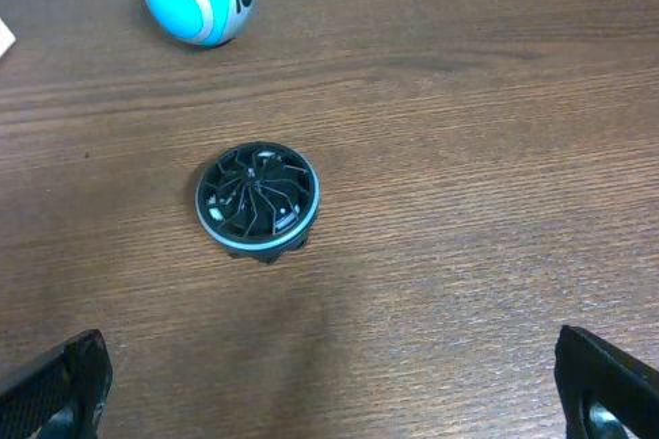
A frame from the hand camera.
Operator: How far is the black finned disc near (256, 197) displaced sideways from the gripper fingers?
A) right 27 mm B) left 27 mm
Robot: B) left 27 mm
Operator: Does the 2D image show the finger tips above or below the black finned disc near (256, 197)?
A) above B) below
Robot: B) below
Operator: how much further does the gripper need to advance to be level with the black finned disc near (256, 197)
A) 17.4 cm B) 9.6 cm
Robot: B) 9.6 cm
